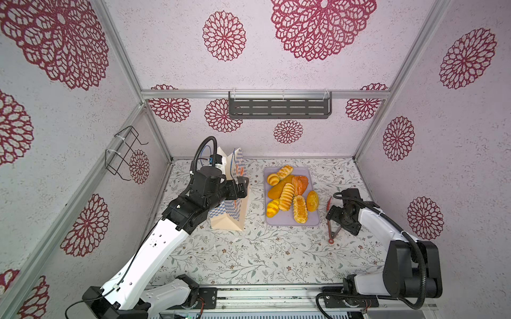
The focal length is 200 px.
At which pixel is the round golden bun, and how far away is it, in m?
(312, 198), 0.989 m
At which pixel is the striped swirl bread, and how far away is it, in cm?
(285, 202), 97.2 cm
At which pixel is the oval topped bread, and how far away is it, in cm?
(300, 212), 95.0 cm
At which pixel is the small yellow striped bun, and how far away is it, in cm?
(273, 207), 97.7 cm
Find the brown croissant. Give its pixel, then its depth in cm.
(300, 183), 103.4 cm
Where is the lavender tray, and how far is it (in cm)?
(283, 217), 97.6 cm
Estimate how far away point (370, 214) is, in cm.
59.5
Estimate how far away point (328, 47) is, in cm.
81.5
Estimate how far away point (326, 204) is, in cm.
102.3
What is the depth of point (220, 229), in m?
0.940
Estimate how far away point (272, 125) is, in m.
1.124
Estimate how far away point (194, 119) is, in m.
1.072
